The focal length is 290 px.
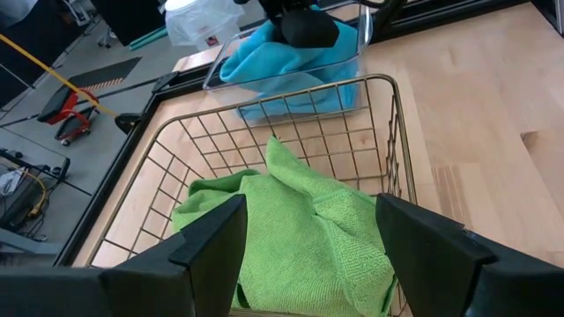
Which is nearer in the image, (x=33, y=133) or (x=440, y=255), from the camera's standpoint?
(x=440, y=255)

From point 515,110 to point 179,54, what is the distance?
3467 millimetres

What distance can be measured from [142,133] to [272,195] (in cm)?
43.9

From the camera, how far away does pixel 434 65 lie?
0.42 m

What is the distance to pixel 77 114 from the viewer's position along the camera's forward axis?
274.3cm

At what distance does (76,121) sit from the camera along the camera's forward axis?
9.478ft

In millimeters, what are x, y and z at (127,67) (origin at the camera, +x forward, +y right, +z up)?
(3588, -1989, 1191)

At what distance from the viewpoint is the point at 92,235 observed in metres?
0.48

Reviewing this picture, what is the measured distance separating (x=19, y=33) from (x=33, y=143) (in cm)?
268.7

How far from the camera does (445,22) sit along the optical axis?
1.535 ft

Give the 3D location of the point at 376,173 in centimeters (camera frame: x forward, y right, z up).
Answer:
(34.9, 11.3, -1.4)

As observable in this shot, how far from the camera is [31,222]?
89.59 inches

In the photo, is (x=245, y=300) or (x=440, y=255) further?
(x=245, y=300)

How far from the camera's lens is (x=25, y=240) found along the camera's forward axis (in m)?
1.85

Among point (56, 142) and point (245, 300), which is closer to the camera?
point (245, 300)

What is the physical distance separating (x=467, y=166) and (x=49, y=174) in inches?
123.16

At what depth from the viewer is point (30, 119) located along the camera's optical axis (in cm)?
362.4

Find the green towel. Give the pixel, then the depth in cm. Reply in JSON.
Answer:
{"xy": [300, 238], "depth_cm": 28.5}
